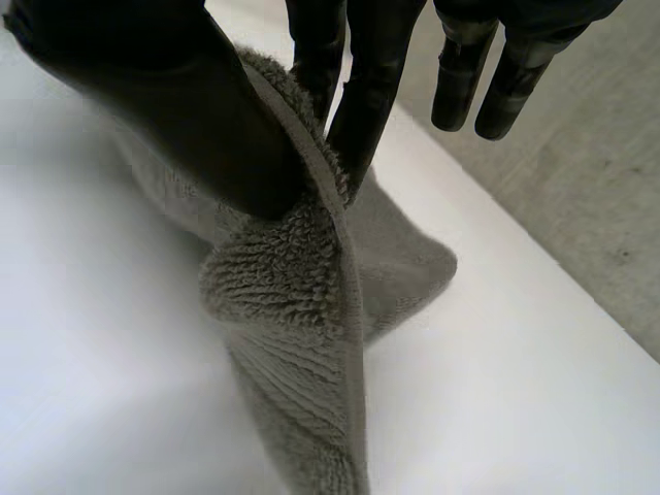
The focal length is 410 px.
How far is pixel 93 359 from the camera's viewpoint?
248 millimetres

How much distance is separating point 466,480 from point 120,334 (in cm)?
26.5

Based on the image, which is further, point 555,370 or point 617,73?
point 617,73

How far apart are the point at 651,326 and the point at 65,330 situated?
696 millimetres

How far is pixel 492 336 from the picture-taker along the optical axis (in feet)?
1.385

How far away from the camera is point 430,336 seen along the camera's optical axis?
37.7 cm

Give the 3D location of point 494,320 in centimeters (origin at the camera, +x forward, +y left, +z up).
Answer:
(44.5, -18.5, -8.4)

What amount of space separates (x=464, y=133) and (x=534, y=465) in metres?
0.586

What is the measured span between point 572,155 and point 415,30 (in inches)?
16.31

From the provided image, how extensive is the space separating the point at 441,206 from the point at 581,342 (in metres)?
0.248

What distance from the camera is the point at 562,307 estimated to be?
0.543 meters

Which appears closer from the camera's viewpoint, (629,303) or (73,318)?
(73,318)

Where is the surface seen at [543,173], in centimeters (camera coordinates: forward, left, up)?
(66.0, -35.5, 11.5)

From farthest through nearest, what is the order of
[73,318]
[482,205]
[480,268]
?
[482,205], [480,268], [73,318]

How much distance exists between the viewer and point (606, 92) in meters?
0.589

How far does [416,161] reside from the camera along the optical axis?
667 mm

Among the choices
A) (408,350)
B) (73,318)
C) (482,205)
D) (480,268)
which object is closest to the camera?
(73,318)

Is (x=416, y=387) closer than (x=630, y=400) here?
Yes

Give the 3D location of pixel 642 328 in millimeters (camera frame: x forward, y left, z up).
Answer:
(571, -450, -120)

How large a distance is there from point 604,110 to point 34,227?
714 mm

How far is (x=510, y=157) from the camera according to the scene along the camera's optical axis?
698 mm

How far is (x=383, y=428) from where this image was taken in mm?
297

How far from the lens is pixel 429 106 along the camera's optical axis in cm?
81.5
